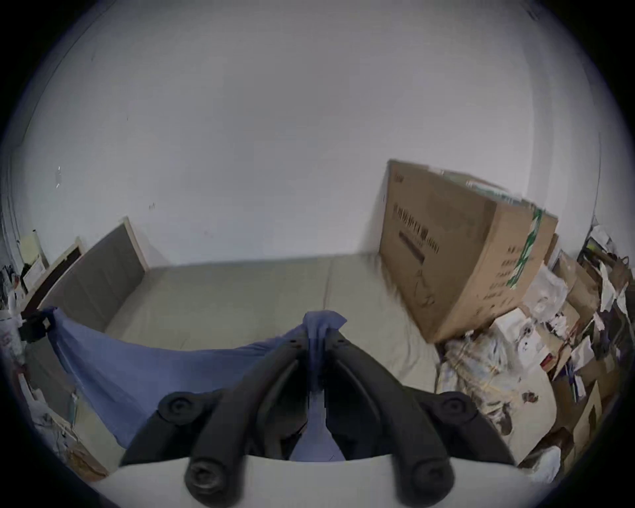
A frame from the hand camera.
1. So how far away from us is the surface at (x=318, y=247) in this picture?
Somewhere near 99.2 centimetres.
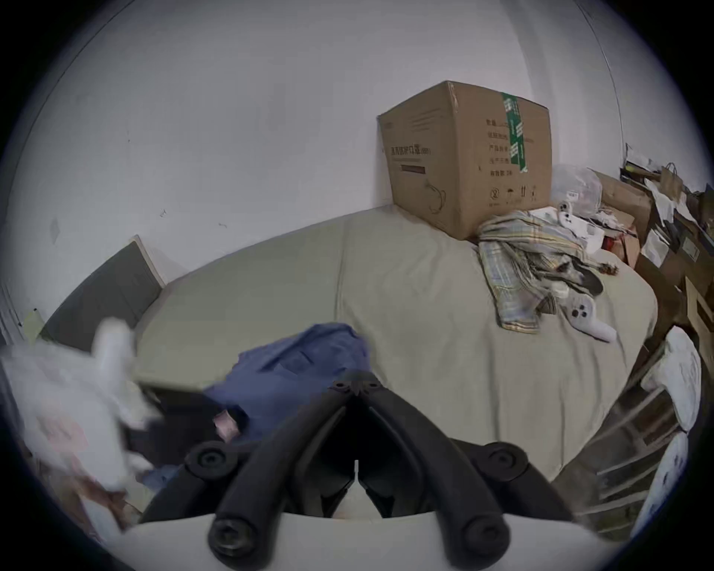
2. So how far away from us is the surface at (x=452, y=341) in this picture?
Somewhere near 32.6 centimetres.
